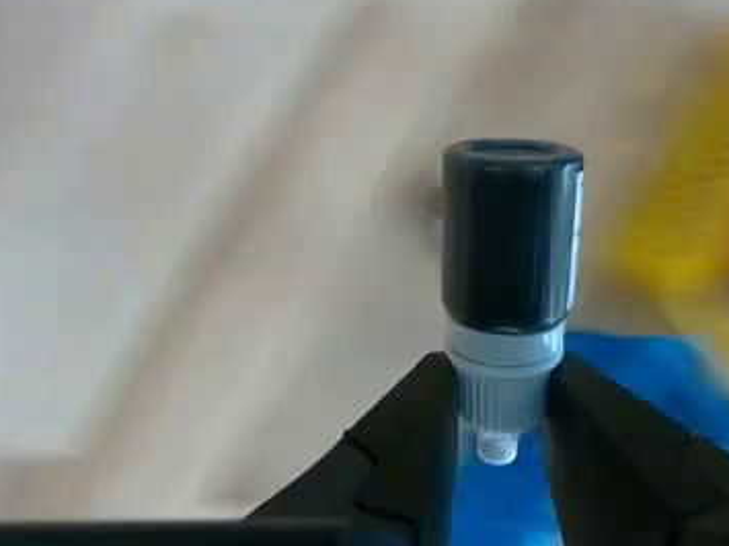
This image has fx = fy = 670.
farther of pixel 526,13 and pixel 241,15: pixel 526,13
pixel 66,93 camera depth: 6.3 inches
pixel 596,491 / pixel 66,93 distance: 5.7 inches
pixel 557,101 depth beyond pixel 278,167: 1.7 inches
